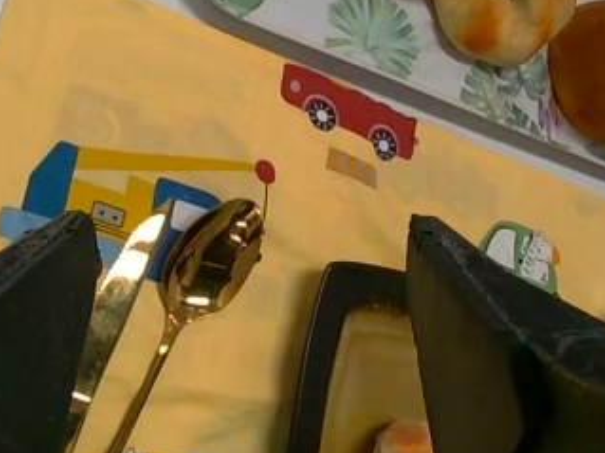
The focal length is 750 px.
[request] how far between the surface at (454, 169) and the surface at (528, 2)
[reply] 12.0 cm
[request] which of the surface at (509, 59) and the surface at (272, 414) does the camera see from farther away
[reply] the surface at (509, 59)
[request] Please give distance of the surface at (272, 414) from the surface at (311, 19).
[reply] 22.5 cm
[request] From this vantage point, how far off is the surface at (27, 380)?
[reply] 10.8 cm
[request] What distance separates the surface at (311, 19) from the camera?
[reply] 43.6 cm
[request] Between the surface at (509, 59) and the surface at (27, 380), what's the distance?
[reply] 44.6 cm
